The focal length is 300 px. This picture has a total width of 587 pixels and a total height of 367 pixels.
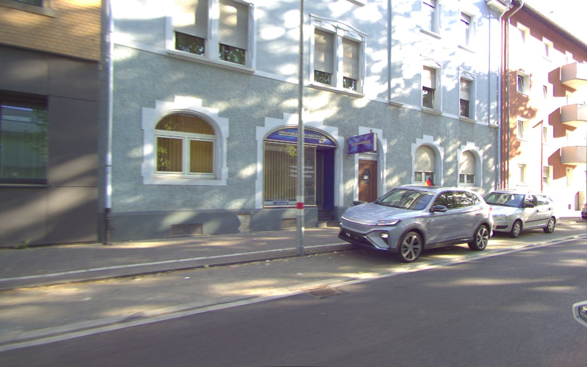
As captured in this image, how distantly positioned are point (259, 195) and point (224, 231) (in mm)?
1549

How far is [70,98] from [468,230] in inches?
402

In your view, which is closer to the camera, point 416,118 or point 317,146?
point 317,146

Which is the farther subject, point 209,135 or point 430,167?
point 430,167

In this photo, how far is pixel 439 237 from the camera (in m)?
7.08

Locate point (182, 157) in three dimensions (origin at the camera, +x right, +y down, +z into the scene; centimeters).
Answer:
(-326, -80, 871)

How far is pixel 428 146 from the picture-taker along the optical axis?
14.5 meters

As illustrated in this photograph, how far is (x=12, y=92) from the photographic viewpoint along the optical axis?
6.81 meters

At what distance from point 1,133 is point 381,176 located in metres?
11.8

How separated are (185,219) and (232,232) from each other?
1405mm

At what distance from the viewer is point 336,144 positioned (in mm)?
11344

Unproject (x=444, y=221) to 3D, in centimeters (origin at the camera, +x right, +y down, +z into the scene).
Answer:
(352, 81, 713)

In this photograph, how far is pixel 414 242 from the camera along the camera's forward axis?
21.6ft

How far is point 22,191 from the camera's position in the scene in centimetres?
662

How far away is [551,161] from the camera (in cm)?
2097

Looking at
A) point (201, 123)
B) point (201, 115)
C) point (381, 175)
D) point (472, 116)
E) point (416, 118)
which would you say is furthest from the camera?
point (472, 116)

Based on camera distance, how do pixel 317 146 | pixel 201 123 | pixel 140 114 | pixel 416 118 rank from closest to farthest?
pixel 140 114
pixel 201 123
pixel 317 146
pixel 416 118

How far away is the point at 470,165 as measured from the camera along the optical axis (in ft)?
53.6

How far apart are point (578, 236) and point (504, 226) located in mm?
2333

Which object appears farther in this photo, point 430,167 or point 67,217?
point 430,167

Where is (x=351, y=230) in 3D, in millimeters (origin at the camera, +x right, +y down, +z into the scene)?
(1257, 964, 6792)

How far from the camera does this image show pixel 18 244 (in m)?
6.58

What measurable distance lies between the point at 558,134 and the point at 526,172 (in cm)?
561
